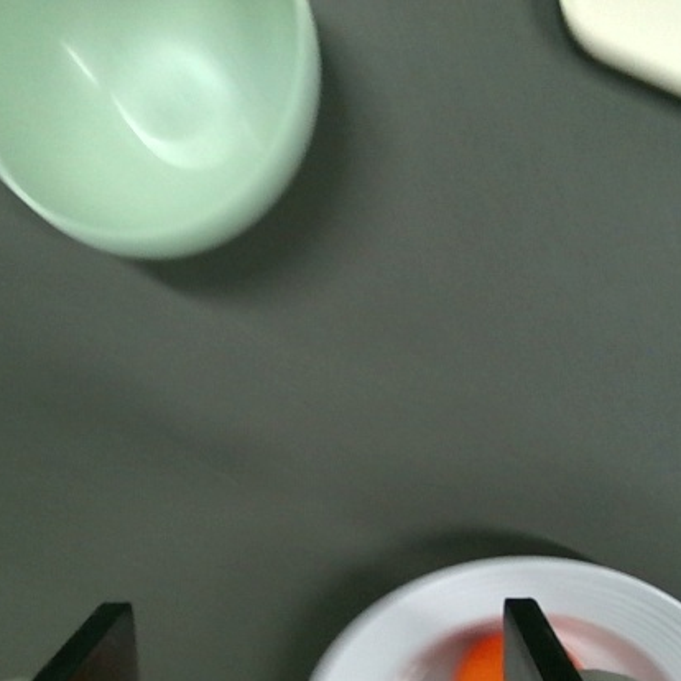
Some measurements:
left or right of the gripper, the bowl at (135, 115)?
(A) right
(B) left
B
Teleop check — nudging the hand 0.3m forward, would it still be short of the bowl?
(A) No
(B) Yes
A
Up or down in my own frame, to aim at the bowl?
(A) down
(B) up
B
